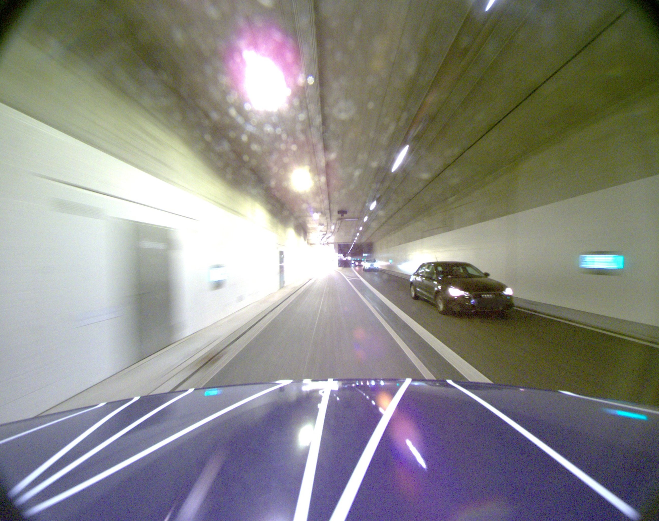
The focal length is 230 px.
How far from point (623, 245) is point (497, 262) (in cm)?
410

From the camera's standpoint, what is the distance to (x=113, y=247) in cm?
320

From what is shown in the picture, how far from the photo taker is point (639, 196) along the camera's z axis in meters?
4.82

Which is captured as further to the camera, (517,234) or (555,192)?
(517,234)

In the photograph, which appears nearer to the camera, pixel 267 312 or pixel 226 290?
pixel 226 290

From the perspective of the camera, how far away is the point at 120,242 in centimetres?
334

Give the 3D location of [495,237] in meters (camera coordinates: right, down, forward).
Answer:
(6.63, -1.01, 9.31)

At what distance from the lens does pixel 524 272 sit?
7.79 m

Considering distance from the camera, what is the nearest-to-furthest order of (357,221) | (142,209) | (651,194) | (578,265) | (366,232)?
(142,209) < (651,194) < (578,265) < (357,221) < (366,232)

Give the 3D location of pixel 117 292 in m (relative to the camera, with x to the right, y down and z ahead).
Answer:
(-2.98, 0.41, 3.24)

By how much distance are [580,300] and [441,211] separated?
31.1 feet

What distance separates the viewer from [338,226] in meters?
22.1

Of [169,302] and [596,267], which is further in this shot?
[596,267]

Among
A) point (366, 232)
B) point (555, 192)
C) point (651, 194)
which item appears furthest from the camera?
point (366, 232)

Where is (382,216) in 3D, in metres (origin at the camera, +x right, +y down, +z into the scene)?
(3.97, -3.58, 17.77)

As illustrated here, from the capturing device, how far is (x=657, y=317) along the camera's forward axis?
14.9 ft

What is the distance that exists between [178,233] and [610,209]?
9.53 m

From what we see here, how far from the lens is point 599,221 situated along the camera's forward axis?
18.3 ft

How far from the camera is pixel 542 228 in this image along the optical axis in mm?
7143

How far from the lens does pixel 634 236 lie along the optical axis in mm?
4909

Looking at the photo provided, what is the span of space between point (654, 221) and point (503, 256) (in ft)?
14.2

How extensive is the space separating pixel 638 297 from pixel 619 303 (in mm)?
373

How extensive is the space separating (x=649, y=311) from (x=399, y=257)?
21142 mm
